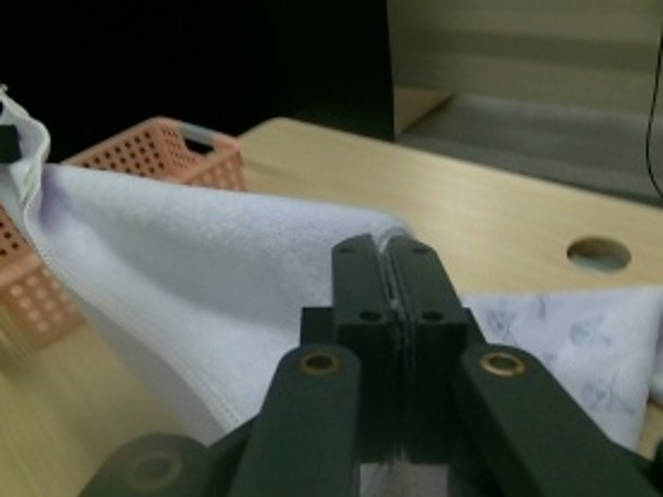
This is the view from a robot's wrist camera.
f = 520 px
Measured from the camera, the surface at (8, 126) is 30.5 centimeters away.
Comparing the surface at (592, 75) and the surface at (414, 354), the more distant object is the surface at (592, 75).
The scene depth at the surface at (378, 30) is 144.2 centimeters.
Measured from the camera, the surface at (625, 435) is 29.2 centimeters away.
Of the surface at (15, 313) and the surface at (291, 66), the lower depth value goes to the surface at (15, 313).
